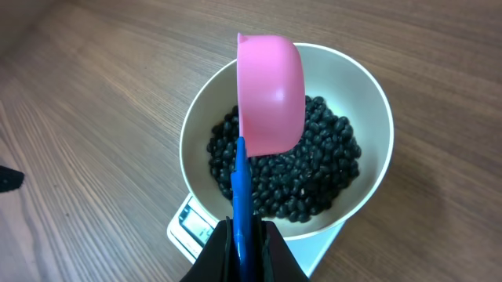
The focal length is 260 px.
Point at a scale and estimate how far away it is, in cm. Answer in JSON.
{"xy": [190, 227], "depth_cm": 28.1}
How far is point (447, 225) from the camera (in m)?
0.224
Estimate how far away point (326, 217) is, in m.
0.199
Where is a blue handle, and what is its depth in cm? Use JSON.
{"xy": [241, 176], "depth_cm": 9.0}
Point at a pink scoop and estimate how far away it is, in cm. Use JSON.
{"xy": [271, 83], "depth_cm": 12.3}
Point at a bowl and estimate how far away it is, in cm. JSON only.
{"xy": [339, 81], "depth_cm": 22.4}
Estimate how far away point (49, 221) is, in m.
0.372
